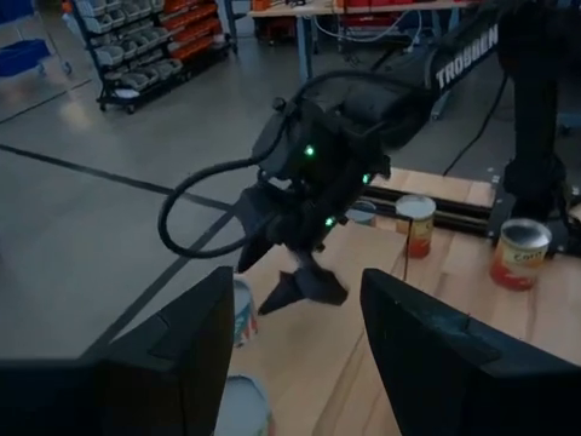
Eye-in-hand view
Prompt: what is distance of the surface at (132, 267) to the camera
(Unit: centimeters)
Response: 214 cm

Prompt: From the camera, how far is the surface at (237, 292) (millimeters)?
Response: 463 mm

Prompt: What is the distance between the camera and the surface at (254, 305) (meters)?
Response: 0.51 m

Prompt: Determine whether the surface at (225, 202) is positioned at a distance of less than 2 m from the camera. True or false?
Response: false

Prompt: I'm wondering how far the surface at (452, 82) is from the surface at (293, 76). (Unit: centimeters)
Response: 406 cm

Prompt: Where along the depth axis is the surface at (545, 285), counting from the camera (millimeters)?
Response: 673 mm

